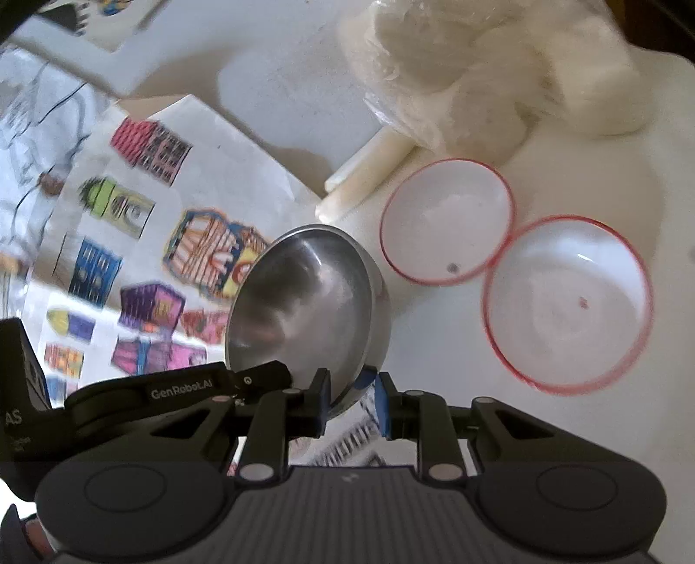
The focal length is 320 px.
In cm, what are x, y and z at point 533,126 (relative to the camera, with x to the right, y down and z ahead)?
(13.7, -13.0, 19.0)

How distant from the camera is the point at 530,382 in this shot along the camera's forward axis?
12.9cm

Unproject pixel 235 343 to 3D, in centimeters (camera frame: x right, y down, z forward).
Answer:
(-7.4, 2.9, 19.5)

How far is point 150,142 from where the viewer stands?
0.18 metres

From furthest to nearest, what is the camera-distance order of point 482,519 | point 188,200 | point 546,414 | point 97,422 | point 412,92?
point 188,200 → point 412,92 → point 546,414 → point 97,422 → point 482,519

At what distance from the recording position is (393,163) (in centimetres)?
25.5

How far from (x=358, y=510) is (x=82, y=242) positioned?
0.900 ft

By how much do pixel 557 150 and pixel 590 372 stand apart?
0.500ft

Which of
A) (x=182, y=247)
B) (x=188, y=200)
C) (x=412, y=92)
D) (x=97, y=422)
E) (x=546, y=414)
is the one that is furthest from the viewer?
(x=182, y=247)

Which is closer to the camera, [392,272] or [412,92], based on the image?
[412,92]

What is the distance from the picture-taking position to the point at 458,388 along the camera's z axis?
7.17 inches

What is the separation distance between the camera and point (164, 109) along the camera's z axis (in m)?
0.17

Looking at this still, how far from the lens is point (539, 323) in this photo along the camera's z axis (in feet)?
0.53

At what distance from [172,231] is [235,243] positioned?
0.06 metres

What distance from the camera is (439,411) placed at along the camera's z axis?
8.2cm

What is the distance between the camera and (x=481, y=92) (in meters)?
0.16

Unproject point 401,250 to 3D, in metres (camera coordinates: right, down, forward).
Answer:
(0.032, -0.031, 0.208)

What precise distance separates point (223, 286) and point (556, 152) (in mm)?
303

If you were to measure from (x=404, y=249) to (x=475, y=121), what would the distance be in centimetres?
10.0

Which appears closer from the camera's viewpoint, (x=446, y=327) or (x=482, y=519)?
(x=482, y=519)

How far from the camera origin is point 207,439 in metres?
0.06

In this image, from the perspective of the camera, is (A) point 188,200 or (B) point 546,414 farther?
(A) point 188,200

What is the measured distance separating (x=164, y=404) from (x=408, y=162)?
251 mm
